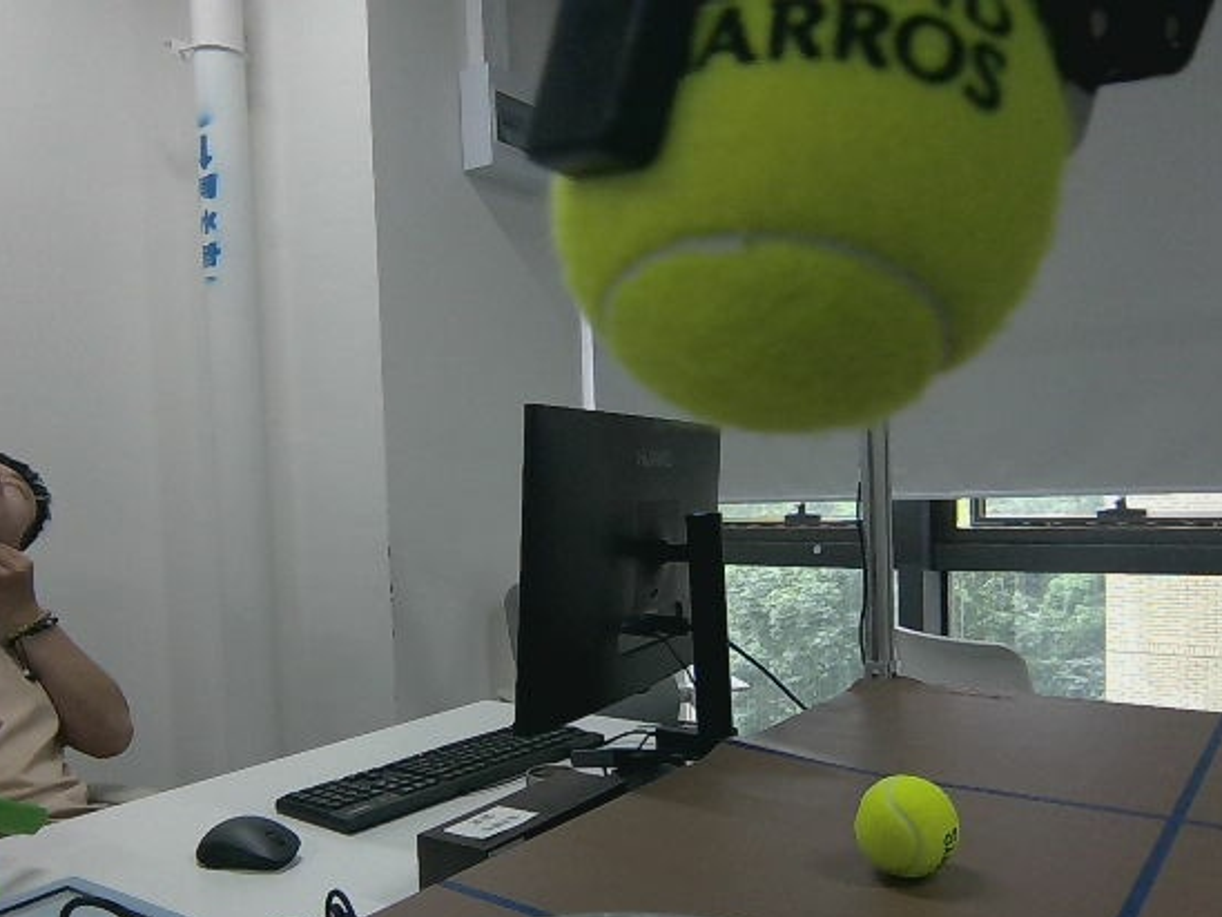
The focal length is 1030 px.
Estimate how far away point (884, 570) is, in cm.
130.9
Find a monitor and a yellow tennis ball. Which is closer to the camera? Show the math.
Monitor: at (623, 567), depth: about 112.7 cm
Yellow tennis ball: at (906, 824), depth: about 68.3 cm
Compare the depths: 68.3 < 112.7
Closer to the camera: yellow tennis ball
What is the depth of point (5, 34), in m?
2.27
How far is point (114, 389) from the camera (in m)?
2.49
